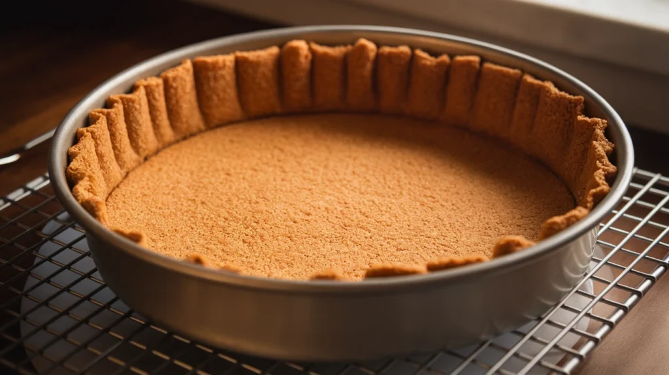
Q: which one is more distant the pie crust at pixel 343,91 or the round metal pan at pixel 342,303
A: pie crust
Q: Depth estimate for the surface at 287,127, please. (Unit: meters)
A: 0.580
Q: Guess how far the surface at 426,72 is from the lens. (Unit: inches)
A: 22.3
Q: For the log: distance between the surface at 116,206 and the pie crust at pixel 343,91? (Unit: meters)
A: 0.146
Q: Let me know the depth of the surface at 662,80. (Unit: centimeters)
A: 61.4
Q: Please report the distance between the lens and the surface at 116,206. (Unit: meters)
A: 0.501
